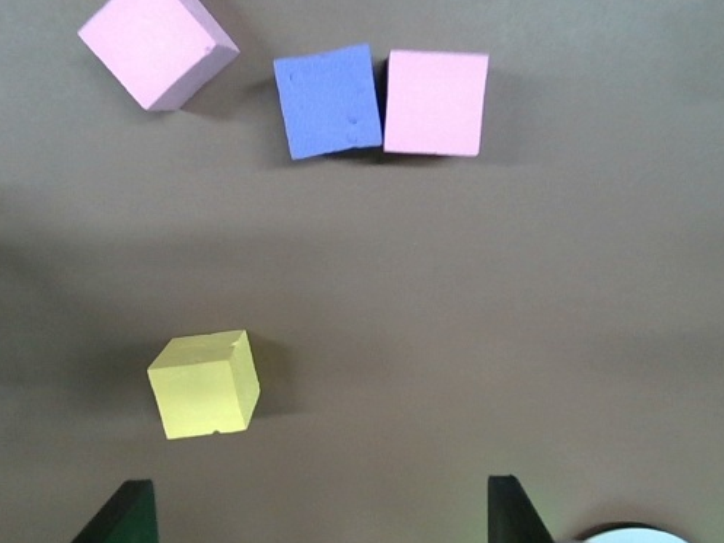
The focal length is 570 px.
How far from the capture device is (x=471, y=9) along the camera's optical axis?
0.38m

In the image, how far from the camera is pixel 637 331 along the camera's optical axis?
1.447 feet

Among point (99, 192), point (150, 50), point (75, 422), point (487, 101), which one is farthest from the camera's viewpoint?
point (75, 422)

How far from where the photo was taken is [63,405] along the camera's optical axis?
487 millimetres

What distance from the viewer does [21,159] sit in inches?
16.83

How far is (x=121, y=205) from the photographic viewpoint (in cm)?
43.4

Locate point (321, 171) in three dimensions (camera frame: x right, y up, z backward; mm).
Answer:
(-30, 74, -419)

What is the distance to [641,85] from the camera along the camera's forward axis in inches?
15.38

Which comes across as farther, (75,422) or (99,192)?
(75,422)

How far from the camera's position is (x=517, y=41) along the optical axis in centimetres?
38.7

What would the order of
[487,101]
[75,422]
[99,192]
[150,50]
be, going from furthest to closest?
[75,422] → [99,192] → [487,101] → [150,50]

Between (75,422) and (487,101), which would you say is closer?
(487,101)

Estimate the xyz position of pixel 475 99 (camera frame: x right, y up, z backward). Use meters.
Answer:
(0.068, 0.103, -0.340)

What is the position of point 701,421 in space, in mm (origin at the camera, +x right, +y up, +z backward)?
(280, -124, -460)

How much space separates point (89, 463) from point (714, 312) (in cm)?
54.3

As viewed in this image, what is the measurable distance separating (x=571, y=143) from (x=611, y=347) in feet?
0.54

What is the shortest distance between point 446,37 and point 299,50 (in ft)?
0.34

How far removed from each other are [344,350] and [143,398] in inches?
7.10

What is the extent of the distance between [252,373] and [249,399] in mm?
26

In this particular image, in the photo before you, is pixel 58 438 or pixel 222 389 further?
pixel 58 438

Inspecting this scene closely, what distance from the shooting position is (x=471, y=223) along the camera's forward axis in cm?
42.4

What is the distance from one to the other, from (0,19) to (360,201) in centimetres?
28.7

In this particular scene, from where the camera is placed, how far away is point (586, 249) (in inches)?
16.73
